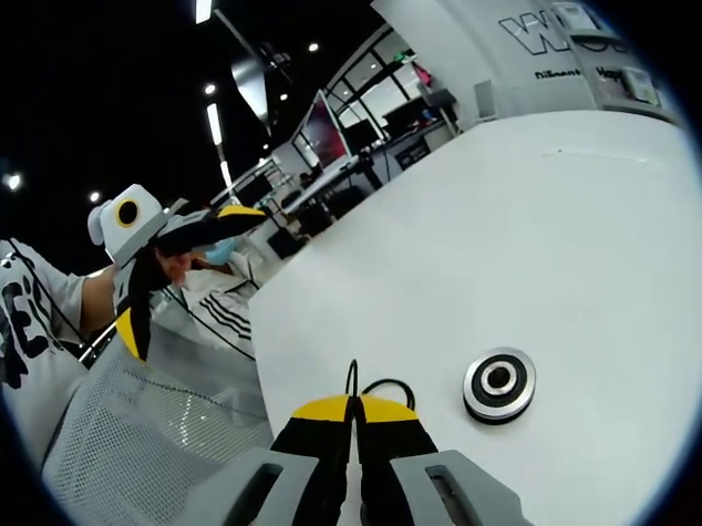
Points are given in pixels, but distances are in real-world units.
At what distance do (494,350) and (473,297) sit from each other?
0.224 ft

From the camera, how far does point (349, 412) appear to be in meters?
0.079

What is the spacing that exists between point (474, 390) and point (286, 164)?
5168 millimetres

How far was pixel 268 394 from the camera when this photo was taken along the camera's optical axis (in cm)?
21.0

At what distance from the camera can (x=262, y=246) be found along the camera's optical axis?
137.51 inches

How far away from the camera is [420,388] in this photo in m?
0.135

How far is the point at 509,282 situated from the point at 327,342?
18.3 cm

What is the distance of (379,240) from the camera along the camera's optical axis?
14.38 inches

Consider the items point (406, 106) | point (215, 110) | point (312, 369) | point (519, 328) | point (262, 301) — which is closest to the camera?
point (519, 328)

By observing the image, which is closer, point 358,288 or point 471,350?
point 471,350

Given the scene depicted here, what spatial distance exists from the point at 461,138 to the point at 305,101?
3.980 m

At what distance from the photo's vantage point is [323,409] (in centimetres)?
8.0

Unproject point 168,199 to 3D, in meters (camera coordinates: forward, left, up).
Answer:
(3.076, 3.172, 1.163)

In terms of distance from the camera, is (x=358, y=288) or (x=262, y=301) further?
(x=262, y=301)

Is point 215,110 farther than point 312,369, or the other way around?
point 215,110

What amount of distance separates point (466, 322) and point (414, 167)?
63.0 centimetres

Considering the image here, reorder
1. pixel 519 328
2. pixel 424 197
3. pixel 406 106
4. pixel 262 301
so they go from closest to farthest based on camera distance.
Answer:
pixel 519 328 → pixel 424 197 → pixel 262 301 → pixel 406 106

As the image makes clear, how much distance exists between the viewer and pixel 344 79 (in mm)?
3184

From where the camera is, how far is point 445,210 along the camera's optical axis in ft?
1.055

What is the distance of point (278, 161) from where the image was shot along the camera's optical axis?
4.473m

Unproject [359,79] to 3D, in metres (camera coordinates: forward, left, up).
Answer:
(3.077, -0.124, 3.139)

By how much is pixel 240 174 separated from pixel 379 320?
16.382ft

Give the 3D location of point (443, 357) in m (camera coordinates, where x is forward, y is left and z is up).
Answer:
(0.144, -0.064, -0.065)
